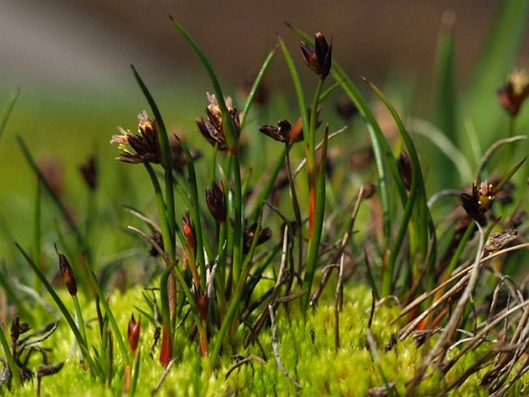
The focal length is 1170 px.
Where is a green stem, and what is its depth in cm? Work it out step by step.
Location: (316, 229)
Edges: (305, 310), (328, 130)
Apparent span = sqrt((328 - 305)^2 + (310 - 130)^2) = 181 px
Real span ≈ 2.8 cm
Distance from the camera = focal length * real span / apparent span = 1170 * 2.8 / 181 = 18.1 cm
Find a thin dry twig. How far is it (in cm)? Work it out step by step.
Location: (451, 323)
Edges: (411, 394), (482, 229)
Apparent span = sqrt((482 - 411)^2 + (394 - 229)^2) = 180 px
Real span ≈ 2.5 cm
Distance from the camera = focal length * real span / apparent span = 1170 * 2.5 / 180 = 16.2 cm
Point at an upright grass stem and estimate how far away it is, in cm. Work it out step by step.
Location: (313, 157)
Edges: (310, 239), (318, 79)
Apparent span = sqrt((318 - 310)^2 + (239 - 79)^2) = 160 px
Real span ≈ 2.4 cm
Distance from the camera = focal length * real span / apparent span = 1170 * 2.4 / 160 = 17.6 cm
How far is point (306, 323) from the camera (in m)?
0.184
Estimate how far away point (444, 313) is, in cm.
18.4
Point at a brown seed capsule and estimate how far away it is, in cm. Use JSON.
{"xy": [216, 123], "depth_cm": 17.2}
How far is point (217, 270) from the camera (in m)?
0.178
